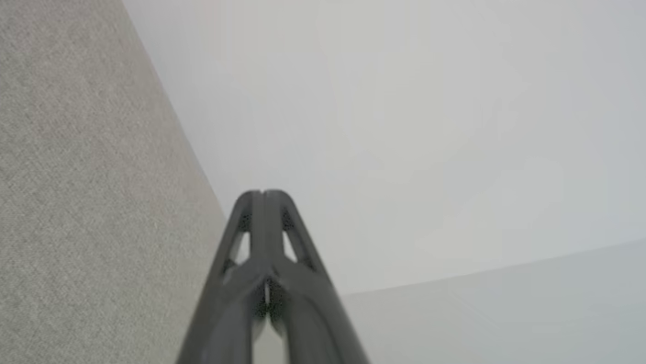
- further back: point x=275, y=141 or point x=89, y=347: Point x=275, y=141
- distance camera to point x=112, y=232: 10.2 inches
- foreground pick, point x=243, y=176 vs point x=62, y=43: Point x=62, y=43
